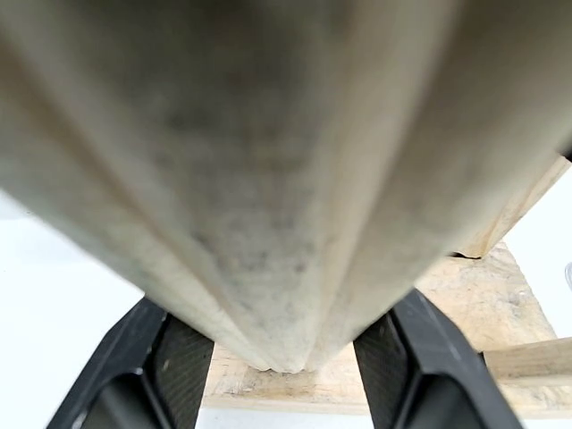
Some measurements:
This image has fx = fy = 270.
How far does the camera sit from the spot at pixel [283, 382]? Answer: The depth is 5.1in.
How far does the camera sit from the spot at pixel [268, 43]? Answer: The depth is 1.2in.
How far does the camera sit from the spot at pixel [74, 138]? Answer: The depth is 1.5in.
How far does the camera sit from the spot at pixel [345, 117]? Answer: The depth is 1.4in.
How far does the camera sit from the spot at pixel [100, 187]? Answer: The depth is 1.6in.
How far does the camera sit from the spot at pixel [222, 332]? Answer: The depth is 2.7in.
